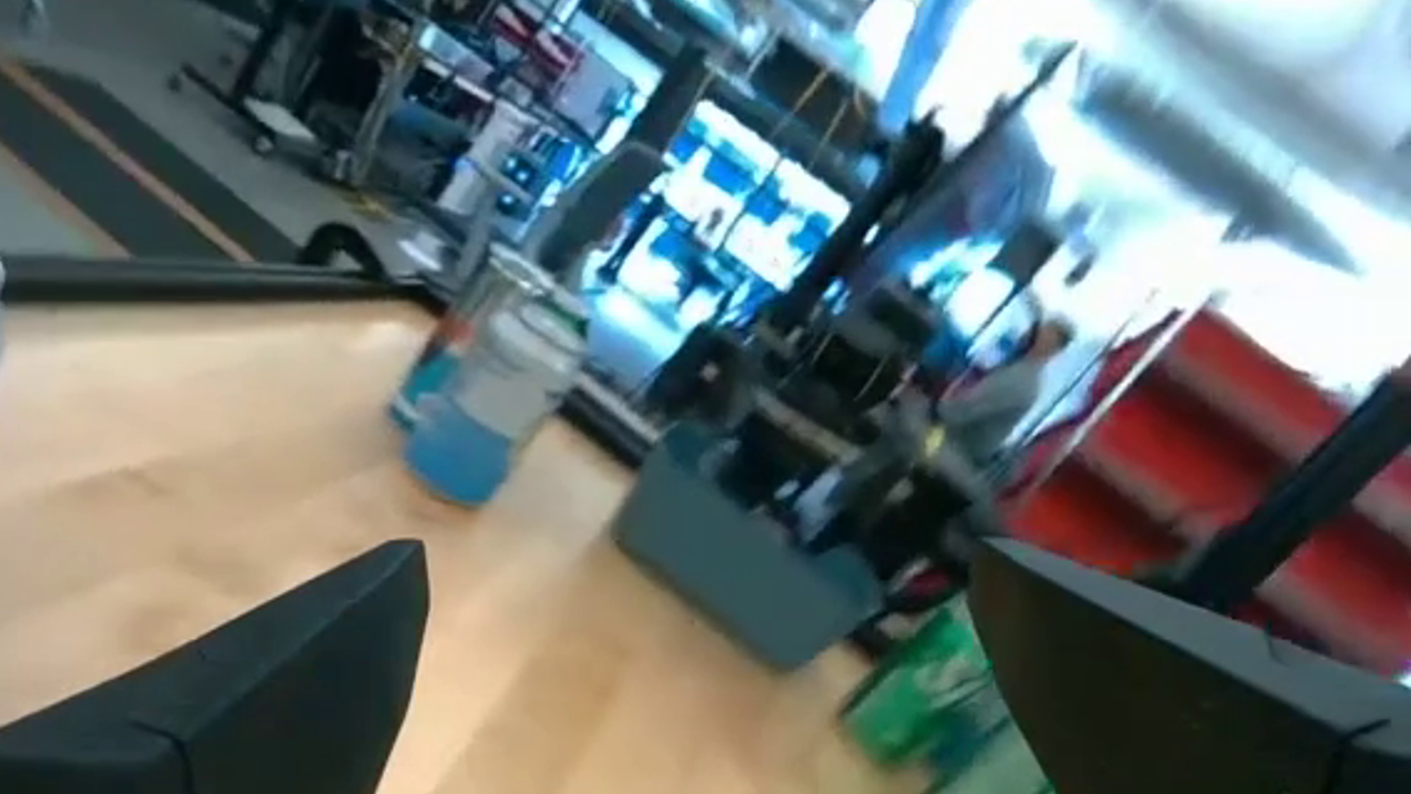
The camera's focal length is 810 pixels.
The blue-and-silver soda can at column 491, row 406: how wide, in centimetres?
6.1 centimetres or so.
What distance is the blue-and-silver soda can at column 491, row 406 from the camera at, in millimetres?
About 479 millimetres.
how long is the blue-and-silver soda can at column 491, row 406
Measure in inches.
About 6.2 inches, I think.
